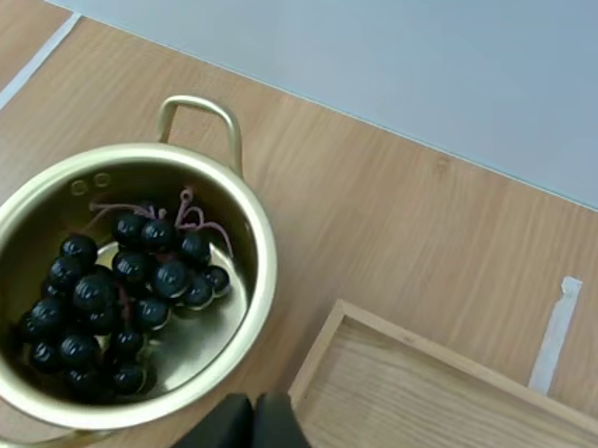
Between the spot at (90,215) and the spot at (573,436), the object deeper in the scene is the spot at (90,215).
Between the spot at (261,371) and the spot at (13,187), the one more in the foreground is the spot at (261,371).
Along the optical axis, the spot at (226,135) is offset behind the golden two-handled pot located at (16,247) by 11 cm.
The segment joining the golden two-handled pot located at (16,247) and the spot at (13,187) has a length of 11 cm.
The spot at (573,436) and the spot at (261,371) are 18 cm apart.
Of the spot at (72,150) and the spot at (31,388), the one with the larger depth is the spot at (72,150).
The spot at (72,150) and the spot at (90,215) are 10 cm apart.
